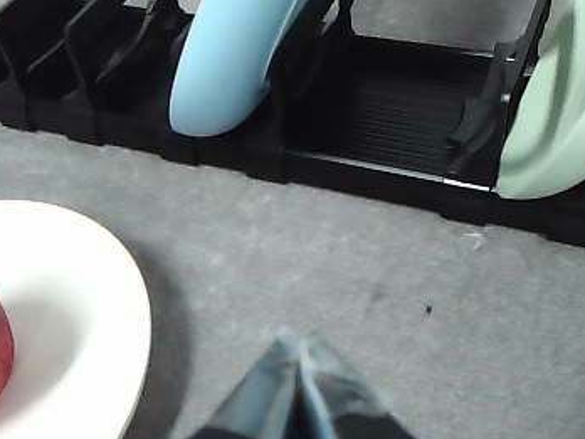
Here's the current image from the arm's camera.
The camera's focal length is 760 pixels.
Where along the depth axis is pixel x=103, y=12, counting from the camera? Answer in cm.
roughly 42.1 cm
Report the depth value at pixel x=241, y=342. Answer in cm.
roughly 34.6 cm
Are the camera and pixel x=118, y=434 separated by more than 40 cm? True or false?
false
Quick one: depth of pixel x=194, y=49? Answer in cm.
roughly 29.9 cm
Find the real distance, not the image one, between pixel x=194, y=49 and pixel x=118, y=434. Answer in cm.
roughly 15.3 cm
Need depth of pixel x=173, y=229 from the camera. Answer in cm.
roughly 39.8 cm
